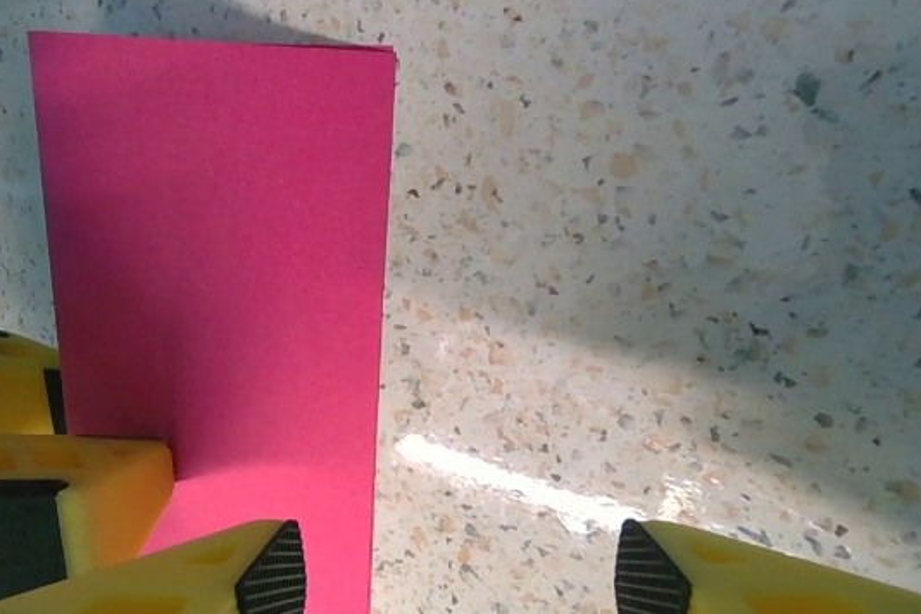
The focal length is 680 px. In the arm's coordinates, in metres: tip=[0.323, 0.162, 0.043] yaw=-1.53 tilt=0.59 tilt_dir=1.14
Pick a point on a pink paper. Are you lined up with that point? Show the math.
Pink paper: at (216, 175)
Where the gripper would land: (560, 457)
Error right in the picture: about -0.075 m
Error up in the picture: about 0.051 m
Picture right, in the arm's axes = (cos(yaw), sin(yaw)) = (cos(-1.53), sin(-1.53)) = (0.041, -0.999)
Picture up, in the arm's axes = (-sin(yaw), cos(yaw)) = (0.999, 0.041)
Move = error right * picture right + error up * picture up = -0.075 * (0.041, -0.999) + 0.051 * (0.999, 0.041) = (0.048, 0.077) m
Goal = tip + move = (0.323, 0.162) + (0.048, 0.077) = (0.371, 0.239) m
Length of the move = sqrt(0.048^2 + 0.077^2) = 0.091 m
Lined up (within 0.02 m)? 0.091 >= 0.02, so no
